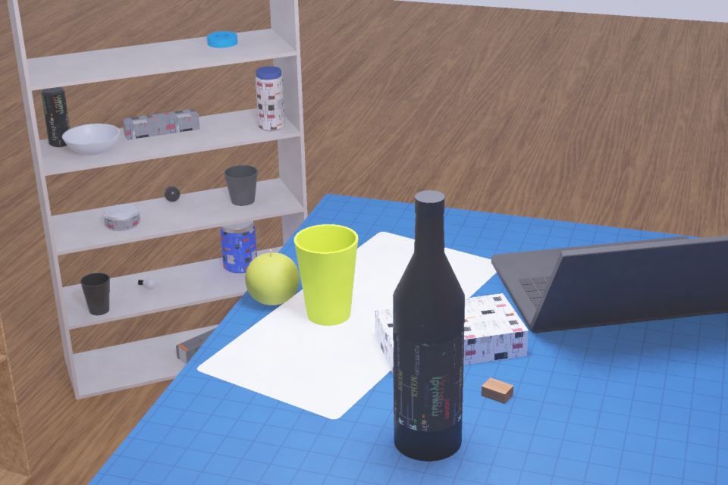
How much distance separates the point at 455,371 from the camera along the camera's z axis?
1223mm

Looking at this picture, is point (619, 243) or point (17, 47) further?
point (17, 47)

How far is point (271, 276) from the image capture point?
1.530 metres

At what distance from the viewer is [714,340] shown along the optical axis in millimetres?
1471

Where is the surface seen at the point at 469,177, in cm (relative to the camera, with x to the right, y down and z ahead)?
(36.4, -22.5, 401.1)

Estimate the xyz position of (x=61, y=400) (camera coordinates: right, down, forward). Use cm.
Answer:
(-74.5, 39.0, 285.1)

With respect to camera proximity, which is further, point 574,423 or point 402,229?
point 402,229

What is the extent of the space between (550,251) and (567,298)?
0.825 ft

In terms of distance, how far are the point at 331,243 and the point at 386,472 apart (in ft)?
1.268

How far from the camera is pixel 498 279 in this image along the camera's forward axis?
1.625m

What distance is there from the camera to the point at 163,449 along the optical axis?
129.1cm

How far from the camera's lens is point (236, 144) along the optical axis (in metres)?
2.716

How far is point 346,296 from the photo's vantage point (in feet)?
4.942

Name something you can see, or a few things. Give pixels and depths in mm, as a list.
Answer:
- laptop [616,282]: 1407 mm
- block [497,390]: 1356 mm

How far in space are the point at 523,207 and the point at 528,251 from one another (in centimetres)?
214.2

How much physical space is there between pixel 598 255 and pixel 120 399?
5.847 ft

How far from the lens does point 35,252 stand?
356.3 cm

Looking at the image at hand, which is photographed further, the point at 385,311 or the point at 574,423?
the point at 385,311
